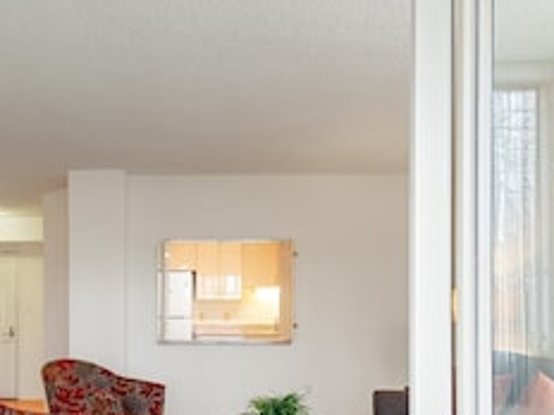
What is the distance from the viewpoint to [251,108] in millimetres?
4544

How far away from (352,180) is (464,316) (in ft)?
18.4

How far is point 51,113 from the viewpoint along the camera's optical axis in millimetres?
4469

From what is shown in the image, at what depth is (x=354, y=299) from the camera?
21.9 feet

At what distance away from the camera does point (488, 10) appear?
1.27m

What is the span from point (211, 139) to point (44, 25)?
2219 mm

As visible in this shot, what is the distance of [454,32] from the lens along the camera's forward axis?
49.4 inches

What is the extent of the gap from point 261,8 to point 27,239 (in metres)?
6.52

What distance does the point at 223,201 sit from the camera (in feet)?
21.6

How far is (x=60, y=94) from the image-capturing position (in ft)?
13.5

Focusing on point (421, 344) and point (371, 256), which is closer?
point (421, 344)

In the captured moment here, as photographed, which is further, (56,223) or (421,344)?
(56,223)

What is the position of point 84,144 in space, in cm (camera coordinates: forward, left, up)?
(528, 143, 46)

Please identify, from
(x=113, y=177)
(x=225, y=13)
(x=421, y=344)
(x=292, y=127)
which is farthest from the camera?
(x=113, y=177)

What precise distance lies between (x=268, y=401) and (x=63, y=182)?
374cm

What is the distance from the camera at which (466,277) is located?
3.90ft

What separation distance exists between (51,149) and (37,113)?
37.9 inches

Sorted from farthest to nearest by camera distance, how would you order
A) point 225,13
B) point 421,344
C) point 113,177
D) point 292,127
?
1. point 113,177
2. point 292,127
3. point 225,13
4. point 421,344

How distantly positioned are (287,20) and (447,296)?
226 cm

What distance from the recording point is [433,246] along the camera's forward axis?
1207 mm

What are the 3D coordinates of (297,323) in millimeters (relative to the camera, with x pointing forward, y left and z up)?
(6571, -162, -1061)

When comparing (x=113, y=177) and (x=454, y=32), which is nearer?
(x=454, y=32)

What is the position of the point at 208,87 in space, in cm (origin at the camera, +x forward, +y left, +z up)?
(411, 40, 66)
